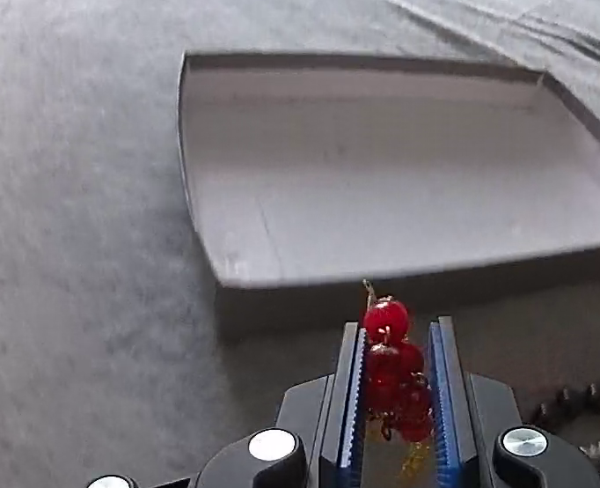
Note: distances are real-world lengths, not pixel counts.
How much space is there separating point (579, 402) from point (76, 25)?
0.448 m

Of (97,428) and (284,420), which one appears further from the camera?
(97,428)

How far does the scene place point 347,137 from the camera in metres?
0.345

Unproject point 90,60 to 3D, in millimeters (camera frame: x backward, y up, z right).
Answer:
(-369, 132, -162)

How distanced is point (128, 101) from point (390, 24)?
27.7 cm

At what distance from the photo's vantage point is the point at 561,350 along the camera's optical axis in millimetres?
247

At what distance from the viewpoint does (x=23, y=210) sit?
0.262 m

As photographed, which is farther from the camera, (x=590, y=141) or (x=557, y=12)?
(x=557, y=12)

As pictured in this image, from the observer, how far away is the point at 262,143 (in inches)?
12.87

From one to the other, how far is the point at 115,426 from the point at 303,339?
8.9 centimetres

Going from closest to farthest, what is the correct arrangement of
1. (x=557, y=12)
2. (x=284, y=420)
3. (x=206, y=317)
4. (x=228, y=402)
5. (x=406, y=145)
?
(x=284, y=420) < (x=228, y=402) < (x=206, y=317) < (x=406, y=145) < (x=557, y=12)

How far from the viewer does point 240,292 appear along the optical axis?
0.678 ft

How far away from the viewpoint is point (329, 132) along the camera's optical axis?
0.347m

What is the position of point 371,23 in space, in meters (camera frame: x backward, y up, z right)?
(-0.486, 0.210, 0.064)

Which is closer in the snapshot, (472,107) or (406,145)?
(406,145)

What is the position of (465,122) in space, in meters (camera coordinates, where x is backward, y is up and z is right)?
(-0.382, 0.091, 0.122)

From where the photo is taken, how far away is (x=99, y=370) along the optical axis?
0.209 m

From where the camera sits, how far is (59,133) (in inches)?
12.19

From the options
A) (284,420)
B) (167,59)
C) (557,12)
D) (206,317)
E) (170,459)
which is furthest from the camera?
(557,12)

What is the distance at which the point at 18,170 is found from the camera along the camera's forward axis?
28.1cm

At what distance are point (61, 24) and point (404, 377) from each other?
422 millimetres

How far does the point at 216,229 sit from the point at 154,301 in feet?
0.175

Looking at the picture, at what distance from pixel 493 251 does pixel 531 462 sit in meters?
0.237
